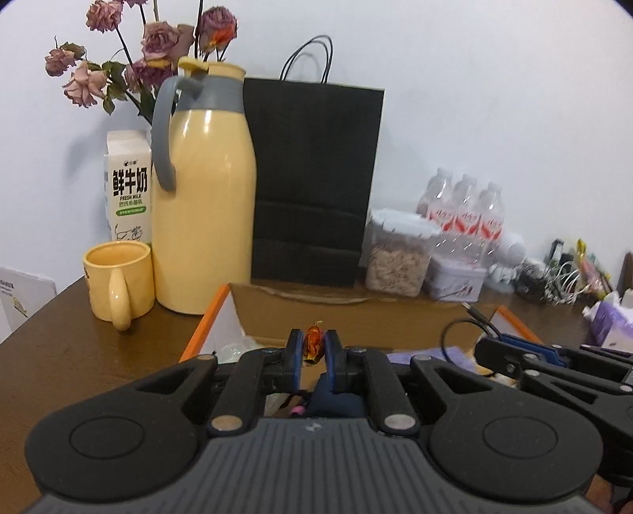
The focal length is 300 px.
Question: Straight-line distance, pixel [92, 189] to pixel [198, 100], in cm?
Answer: approximately 45.6 centimetres

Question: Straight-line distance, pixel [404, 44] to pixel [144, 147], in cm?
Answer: approximately 51.2 centimetres

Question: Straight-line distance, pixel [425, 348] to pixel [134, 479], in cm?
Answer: approximately 34.6 centimetres

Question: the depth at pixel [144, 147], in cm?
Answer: approximately 37.9 centimetres

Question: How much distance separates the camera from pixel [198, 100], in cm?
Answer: approximately 28.2 centimetres

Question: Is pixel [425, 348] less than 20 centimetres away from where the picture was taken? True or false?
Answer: false

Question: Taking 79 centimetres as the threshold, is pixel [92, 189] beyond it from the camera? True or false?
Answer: false

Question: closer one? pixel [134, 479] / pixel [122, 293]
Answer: pixel [134, 479]

